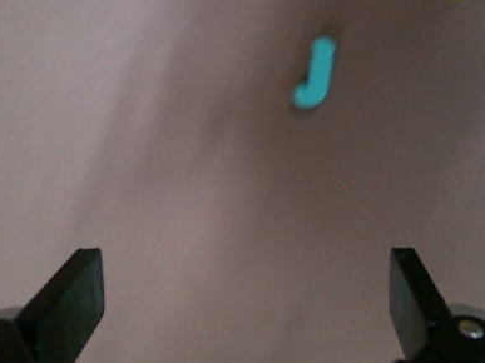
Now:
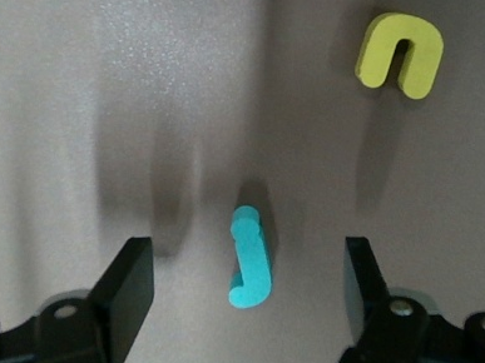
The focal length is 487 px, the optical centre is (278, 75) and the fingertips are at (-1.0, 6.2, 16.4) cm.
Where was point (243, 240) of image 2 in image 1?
[318, 58]
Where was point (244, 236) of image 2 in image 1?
[319, 55]
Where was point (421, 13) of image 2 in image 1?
out of view
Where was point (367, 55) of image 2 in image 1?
out of view
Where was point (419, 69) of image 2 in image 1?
out of view
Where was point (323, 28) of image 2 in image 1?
out of view
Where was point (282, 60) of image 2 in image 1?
out of view
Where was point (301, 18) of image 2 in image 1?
out of view
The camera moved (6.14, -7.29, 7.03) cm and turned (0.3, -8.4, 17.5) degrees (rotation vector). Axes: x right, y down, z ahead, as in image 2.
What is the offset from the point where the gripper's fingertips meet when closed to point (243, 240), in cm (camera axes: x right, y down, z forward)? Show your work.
In image 1: (318, 58)
Lens distortion: small
Corrected for the turn = (318, 58) rotated by (-0.3, 8.4, -17.5) degrees = (383, 38)
Disparity in y = 38 - 240 = -202 px
Pixels from centre = 38 - 75 = -37 px
Depth = (focal length * move down - pixels from centre * move ahead) / disparity = (487 * (-7.29) - (-37) * 7.03) / (-202) = (-3550.23 - (-260.11)) / (-202) = -3290.12 / (-202) = 16.3 cm
Right of the camera = (x - centre x) * depth / focal length = (243 - 278) * 16.3 / 487 = -1.2 cm
Down from the camera = (y - centre y) * depth / focal length = (240 - 75) * 16.3 / 487 = 5.5 cm
Offset = (right, down, depth) - fingertips = (-1.2, 5.5, 16.3) - (-1.0, 6.2, 16.4) = (-0.2, -0.7, -0.1) cm
Would the fingertips close on that exact spot? yes
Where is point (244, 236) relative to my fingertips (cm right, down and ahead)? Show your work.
In image 1: (319, 55)
Lens distortion: small
Corrected for the turn = (319, 55) rotated by (-0.3, 8.4, -17.5) degrees = (383, 34)
Disparity in y = 34 - 236 = -202 px
Pixels from centre = 34 - 75 = -41 px
Depth = (focal length * move down - pixels from centre * move ahead) / disparity = (487 * (-7.29) - (-41) * 7.03) / (-202) = (-3550.23 - (-288.23)) / (-202) = -3262 / (-202) = 16.1 cm
Right of the camera = (x - centre x) * depth / focal length = (244 - 278) * 16.1 / 487 = -1.1 cm
Down from the camera = (y - centre y) * depth / focal length = (236 - 75) * 16.1 / 487 = 5.3 cm
Offset = (right, down, depth) - fingertips = (-1.1, 5.3, 16.1) - (-1.0, 6.2, 16.4) = (-0.1, -0.9, -0.3) cm
Would the fingertips close on that exact spot? yes
